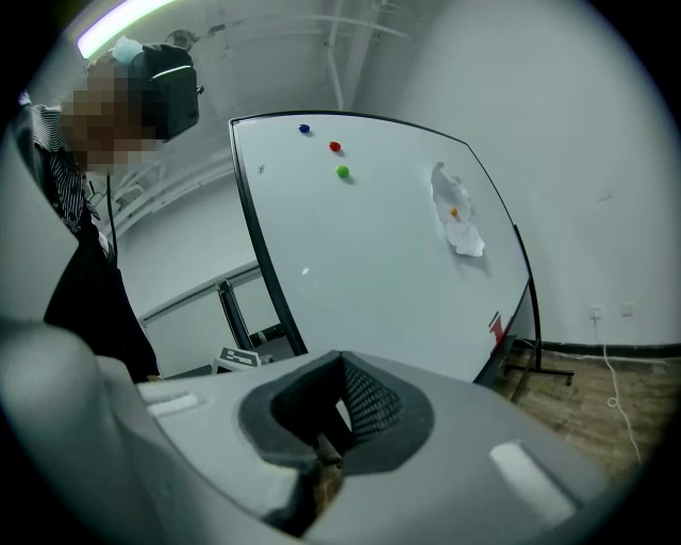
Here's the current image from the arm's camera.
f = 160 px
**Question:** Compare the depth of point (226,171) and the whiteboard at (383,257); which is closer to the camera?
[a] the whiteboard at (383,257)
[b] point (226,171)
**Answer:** a

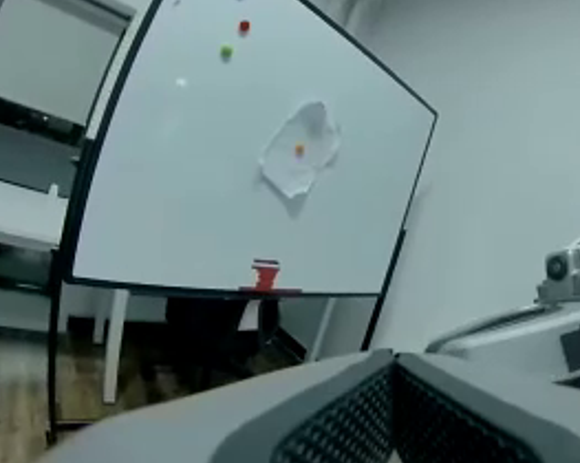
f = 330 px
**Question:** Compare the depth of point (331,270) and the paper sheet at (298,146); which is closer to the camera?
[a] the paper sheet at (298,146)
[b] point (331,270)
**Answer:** a

